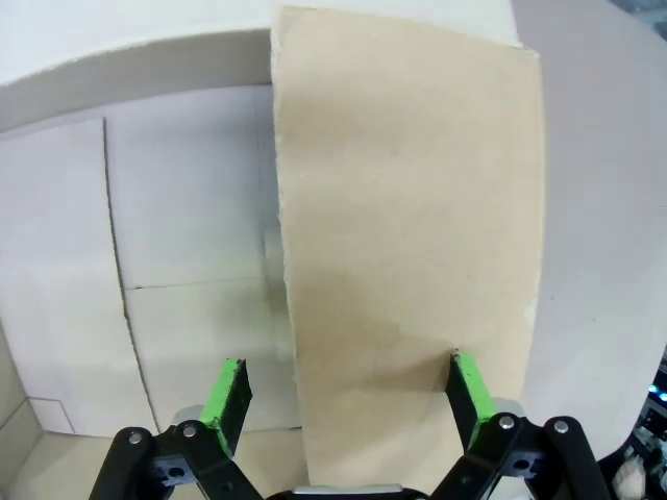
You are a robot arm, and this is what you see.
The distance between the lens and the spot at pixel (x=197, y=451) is nine centimetres.
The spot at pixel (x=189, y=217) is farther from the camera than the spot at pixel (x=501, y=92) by seven centimetres.
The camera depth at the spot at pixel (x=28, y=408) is twenty centimetres.
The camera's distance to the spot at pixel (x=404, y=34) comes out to eleven centimetres.
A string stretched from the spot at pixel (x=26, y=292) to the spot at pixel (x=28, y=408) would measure ten centimetres.
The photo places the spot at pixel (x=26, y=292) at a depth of nineteen centimetres.
